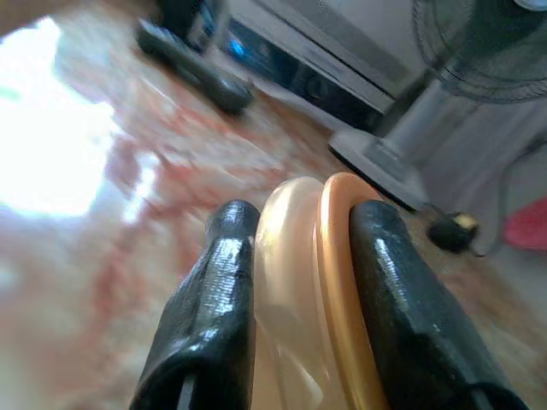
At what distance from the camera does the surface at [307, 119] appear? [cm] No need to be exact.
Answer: 69 centimetres.
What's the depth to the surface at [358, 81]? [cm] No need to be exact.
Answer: 75 centimetres.
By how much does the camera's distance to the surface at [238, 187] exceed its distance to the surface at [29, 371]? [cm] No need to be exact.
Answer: 20 centimetres.
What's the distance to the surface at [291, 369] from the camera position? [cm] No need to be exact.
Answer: 7 centimetres.
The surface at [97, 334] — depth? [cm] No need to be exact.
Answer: 16 centimetres.
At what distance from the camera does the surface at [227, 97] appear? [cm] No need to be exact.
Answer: 44 centimetres.
